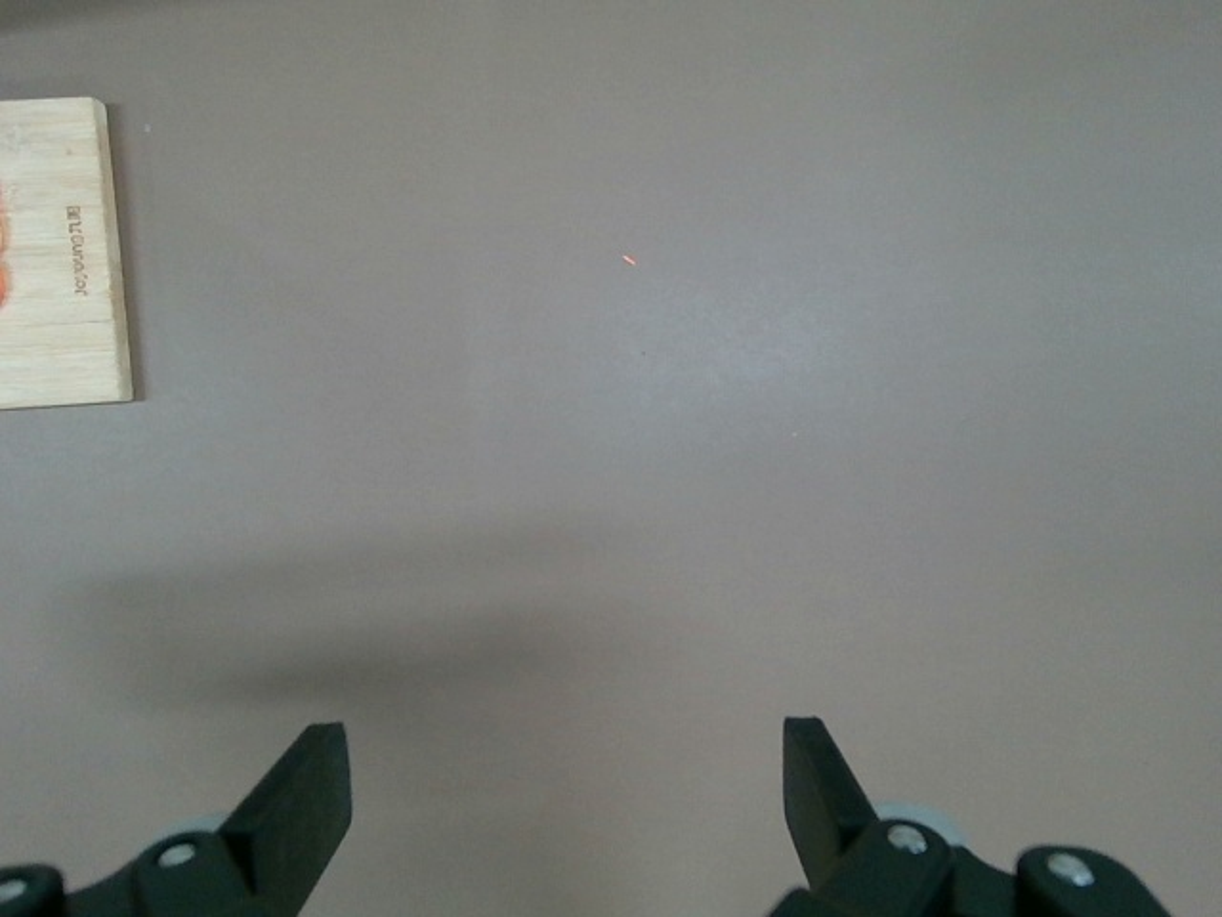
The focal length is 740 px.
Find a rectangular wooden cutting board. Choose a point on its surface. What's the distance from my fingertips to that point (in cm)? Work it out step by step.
Where the fingertips would meet: pixel (567, 730), depth ≈ 16.4 cm
Rectangular wooden cutting board: pixel (62, 268), depth ≈ 57.7 cm
Forward = object depth - fingertip depth = 57.7 - 16.4 = 41.3 cm
Right of the fingertips ≈ -42.6 cm
Down from the fingertips ≈ -21.2 cm
Straight-line distance = sqrt(forward^2 + right^2 + down^2) = sqrt(41.3^2 + (-42.6)^2 + (-21.2)^2) = 63.0 cm
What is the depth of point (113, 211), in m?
0.590
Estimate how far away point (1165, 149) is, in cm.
59.2
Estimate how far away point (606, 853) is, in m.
0.625
